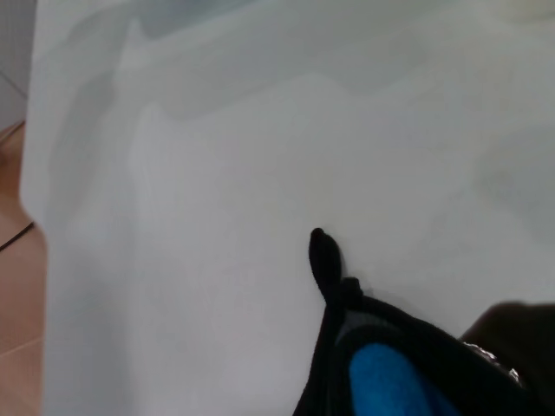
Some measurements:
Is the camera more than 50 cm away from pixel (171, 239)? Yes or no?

No

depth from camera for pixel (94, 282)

Approximately 30.0 cm

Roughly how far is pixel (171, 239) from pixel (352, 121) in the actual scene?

Approximately 11.8 cm

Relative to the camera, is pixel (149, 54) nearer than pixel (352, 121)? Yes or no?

No

